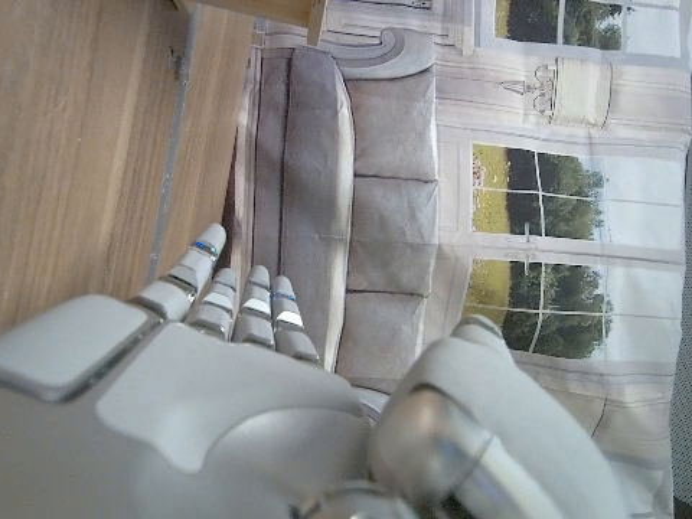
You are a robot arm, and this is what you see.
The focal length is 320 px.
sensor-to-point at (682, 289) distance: 26.6 inches
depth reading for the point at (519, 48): 25.2 inches
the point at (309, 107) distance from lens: 21.8 inches
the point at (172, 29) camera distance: 9.7 inches
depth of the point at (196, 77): 12.4 inches
